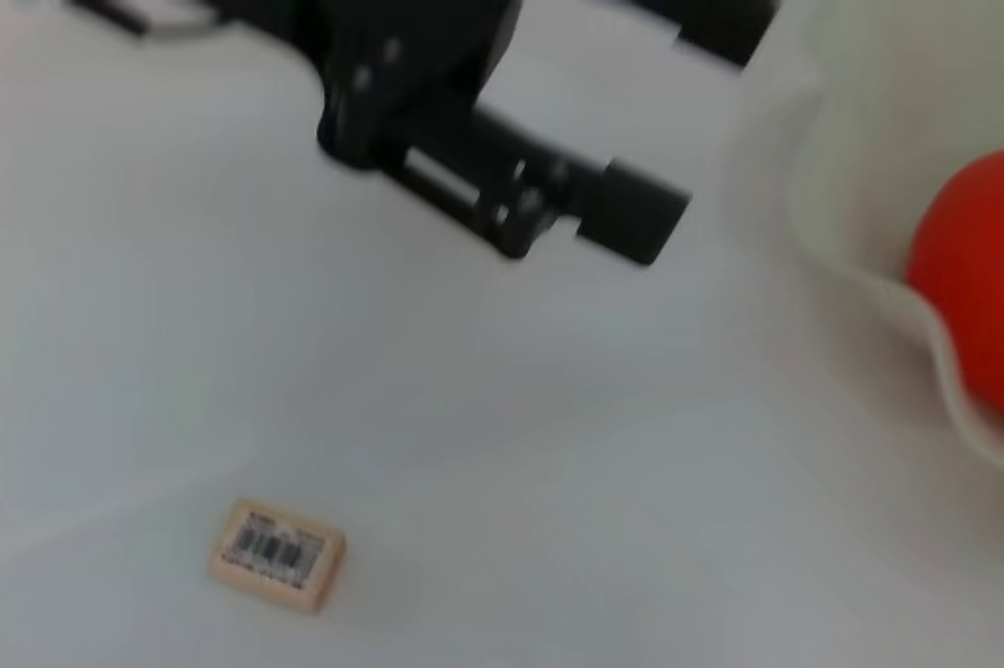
[INFO] width across the tan eraser: 33 millimeters
